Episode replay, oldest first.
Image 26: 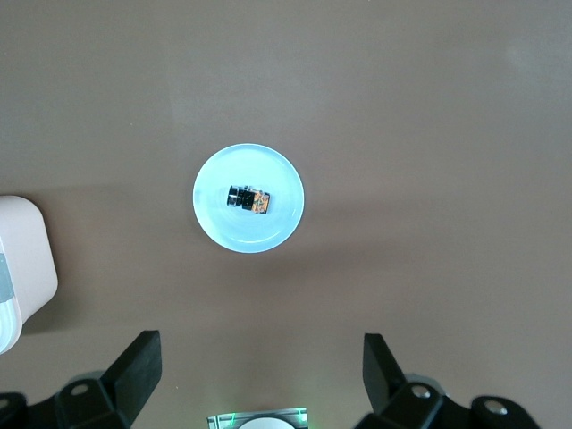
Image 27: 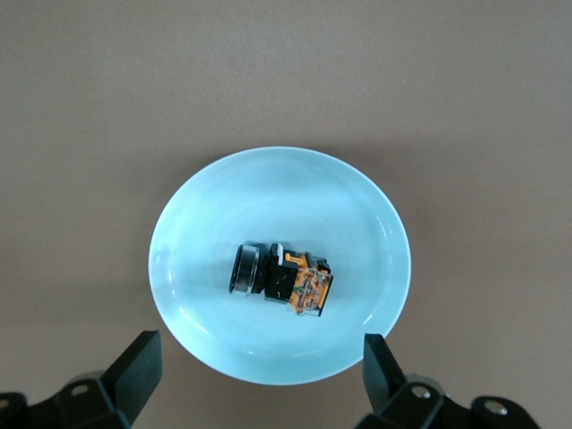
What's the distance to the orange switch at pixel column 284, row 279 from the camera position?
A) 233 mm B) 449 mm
A
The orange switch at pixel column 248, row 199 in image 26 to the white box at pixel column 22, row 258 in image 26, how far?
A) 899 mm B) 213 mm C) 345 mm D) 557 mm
C
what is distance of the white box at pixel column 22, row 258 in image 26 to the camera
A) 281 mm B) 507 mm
B
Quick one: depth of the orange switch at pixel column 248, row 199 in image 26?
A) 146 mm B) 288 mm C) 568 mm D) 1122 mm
C
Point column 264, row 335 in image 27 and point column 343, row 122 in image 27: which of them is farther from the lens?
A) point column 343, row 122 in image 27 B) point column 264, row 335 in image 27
B
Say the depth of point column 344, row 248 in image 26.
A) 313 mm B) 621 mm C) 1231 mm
B
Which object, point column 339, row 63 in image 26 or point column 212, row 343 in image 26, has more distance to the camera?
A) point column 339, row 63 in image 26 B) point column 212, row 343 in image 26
B
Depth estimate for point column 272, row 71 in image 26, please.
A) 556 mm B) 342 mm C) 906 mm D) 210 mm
A
